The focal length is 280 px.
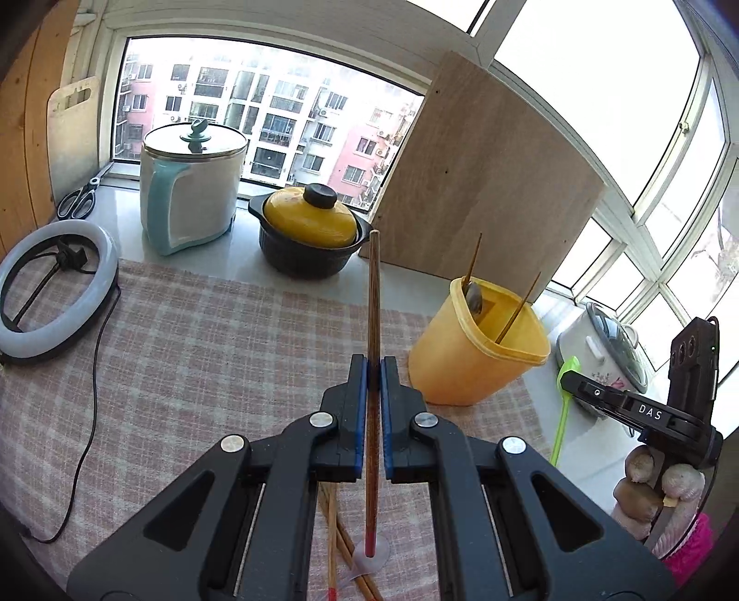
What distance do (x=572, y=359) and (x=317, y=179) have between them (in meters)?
0.55

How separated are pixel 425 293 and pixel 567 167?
17.56 inches

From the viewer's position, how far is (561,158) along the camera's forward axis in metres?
0.47

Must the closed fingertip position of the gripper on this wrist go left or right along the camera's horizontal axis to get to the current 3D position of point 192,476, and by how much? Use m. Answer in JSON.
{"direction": "left", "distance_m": 0.045}

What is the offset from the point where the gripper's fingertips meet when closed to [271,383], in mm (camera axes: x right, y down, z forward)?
(-109, 66, 159)

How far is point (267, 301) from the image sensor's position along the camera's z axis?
1.204ft

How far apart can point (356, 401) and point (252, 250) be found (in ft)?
1.31

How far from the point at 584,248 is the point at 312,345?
102.8 cm

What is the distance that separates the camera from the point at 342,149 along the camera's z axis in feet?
1.72

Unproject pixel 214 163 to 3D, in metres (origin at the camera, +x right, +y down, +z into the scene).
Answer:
(-0.203, -0.166, 0.302)

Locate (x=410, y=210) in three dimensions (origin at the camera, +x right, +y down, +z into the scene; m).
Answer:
(0.071, -0.148, 0.496)

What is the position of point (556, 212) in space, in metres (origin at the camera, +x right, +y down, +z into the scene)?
(0.441, -0.190, 0.556)

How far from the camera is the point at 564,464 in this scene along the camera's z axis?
348 mm

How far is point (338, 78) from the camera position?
16.28 inches

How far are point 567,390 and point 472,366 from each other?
0.359 ft

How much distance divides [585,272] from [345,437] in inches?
48.05

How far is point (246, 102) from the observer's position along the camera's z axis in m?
0.41

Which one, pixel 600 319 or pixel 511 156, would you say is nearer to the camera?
pixel 511 156

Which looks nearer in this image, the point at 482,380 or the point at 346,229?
the point at 482,380

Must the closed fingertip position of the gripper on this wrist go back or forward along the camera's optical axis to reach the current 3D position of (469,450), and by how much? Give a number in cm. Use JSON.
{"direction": "back", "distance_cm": 6.6}

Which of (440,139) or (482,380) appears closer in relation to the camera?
(482,380)

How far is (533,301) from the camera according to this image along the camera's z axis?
74.0 cm

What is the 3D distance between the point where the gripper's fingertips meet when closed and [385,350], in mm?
267

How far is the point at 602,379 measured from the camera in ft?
1.40

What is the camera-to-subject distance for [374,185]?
0.59 metres

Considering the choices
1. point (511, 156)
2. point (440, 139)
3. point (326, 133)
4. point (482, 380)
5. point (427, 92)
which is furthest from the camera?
point (326, 133)

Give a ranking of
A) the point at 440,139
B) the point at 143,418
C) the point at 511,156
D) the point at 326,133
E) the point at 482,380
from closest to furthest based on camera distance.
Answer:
the point at 143,418 < the point at 482,380 < the point at 440,139 < the point at 511,156 < the point at 326,133
